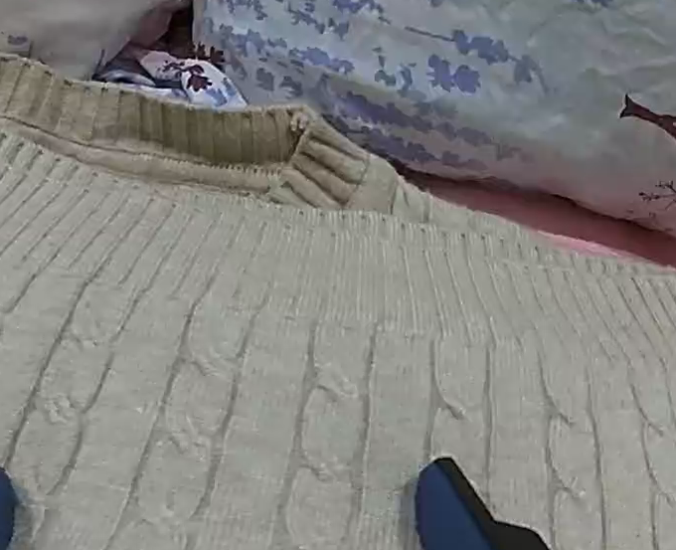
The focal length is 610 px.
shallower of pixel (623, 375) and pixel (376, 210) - Pixel (623, 375)
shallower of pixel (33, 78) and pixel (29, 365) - Pixel (29, 365)
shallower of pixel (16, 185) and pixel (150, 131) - Pixel (16, 185)
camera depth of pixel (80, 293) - 13.2 cm
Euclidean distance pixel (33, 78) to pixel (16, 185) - 4.6 cm
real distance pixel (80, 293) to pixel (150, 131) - 8.0 cm
